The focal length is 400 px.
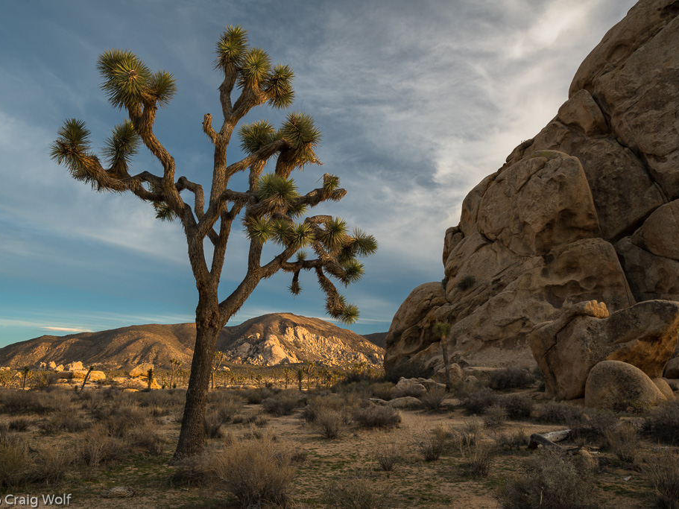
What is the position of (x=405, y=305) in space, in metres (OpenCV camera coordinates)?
(5.21, 4.06, 32.10)

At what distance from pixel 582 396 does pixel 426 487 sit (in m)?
9.46

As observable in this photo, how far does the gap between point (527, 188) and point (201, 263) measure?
979 inches

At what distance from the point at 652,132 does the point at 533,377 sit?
18.9 metres

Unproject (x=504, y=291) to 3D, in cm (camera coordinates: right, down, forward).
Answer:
(1074, 239, 2672)

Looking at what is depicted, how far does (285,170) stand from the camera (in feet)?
33.1

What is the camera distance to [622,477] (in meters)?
5.80

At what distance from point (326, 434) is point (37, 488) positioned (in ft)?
19.2

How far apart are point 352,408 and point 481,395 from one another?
4.17 metres

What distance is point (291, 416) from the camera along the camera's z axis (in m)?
14.4

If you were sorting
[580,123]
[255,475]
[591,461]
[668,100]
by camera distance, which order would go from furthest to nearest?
[580,123] > [668,100] > [591,461] > [255,475]

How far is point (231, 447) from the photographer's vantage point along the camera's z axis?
5.77m

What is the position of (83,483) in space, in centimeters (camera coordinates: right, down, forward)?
(-394, 352, 612)

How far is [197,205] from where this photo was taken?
8620mm

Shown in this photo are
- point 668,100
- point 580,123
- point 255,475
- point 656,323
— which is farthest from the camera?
point 580,123

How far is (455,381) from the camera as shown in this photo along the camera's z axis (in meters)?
21.2

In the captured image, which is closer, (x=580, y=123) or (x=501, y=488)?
(x=501, y=488)

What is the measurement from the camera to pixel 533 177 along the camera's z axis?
88.0 ft

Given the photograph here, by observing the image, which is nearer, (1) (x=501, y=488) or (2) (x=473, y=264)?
(1) (x=501, y=488)

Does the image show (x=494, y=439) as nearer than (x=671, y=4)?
Yes

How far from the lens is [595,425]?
7.93 m

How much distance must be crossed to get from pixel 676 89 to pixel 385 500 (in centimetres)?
3120

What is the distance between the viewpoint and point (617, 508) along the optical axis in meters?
4.69
